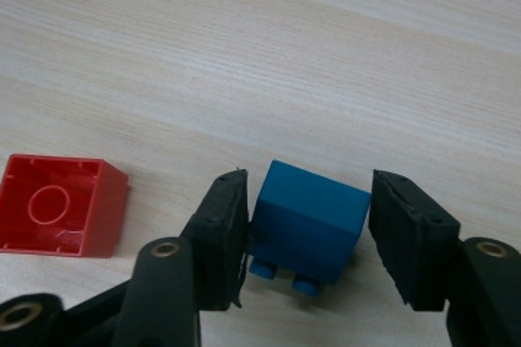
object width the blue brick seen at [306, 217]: 3.0 cm
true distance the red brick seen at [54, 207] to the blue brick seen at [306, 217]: 9.0 cm
